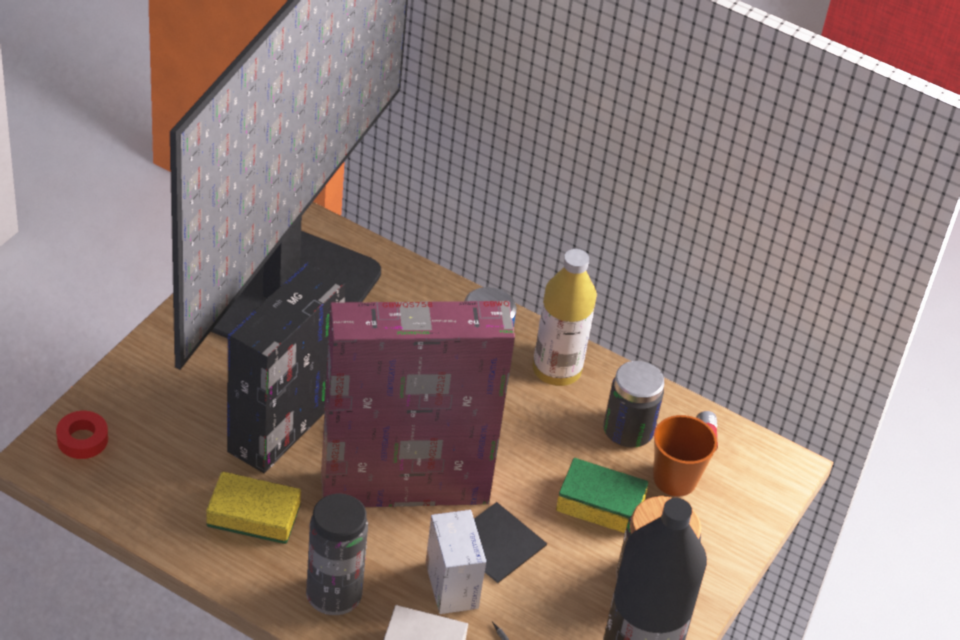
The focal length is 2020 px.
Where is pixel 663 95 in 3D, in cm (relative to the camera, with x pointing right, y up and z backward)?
(23.3, 28.5, -256.4)

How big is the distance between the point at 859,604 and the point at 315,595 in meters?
1.307

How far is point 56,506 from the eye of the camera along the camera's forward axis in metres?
2.387

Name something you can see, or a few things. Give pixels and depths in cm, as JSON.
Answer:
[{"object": "monitor", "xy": [275, 160], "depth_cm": 240.4}, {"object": "sponge", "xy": [600, 494], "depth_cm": 243.2}]

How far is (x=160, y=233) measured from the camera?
148.00 inches

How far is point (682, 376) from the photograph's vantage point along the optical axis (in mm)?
2856

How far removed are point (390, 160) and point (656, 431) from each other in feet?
2.233

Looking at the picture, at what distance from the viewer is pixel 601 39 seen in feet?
8.413

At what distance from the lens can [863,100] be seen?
2402 mm

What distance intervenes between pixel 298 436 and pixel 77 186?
1497 millimetres

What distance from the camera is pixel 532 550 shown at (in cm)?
240.1

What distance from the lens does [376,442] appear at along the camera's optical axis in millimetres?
2343

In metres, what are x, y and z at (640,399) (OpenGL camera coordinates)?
(0.196, -0.097, -2.466)

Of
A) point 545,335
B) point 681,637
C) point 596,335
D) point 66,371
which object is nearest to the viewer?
point 681,637

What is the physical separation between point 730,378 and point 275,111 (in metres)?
0.811

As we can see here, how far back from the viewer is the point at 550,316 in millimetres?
2518

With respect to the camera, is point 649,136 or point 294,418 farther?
point 649,136

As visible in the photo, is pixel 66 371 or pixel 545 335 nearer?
pixel 545 335
